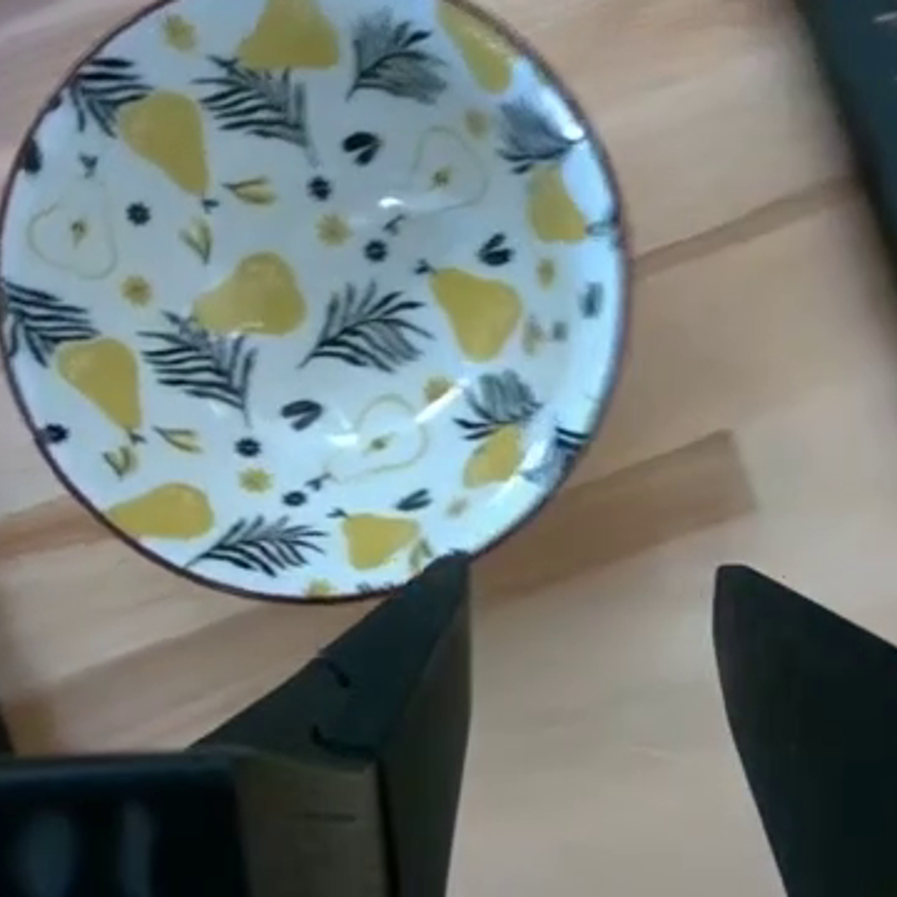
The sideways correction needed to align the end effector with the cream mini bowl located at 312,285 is 6.3cm left.
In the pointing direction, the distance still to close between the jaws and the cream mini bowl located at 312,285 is 10.0cm.
